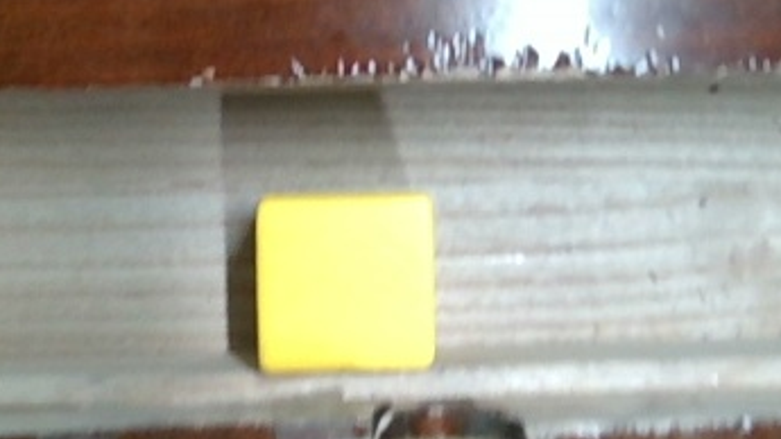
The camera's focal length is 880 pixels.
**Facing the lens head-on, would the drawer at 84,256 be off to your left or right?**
right

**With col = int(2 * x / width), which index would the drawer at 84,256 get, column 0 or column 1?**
column 0

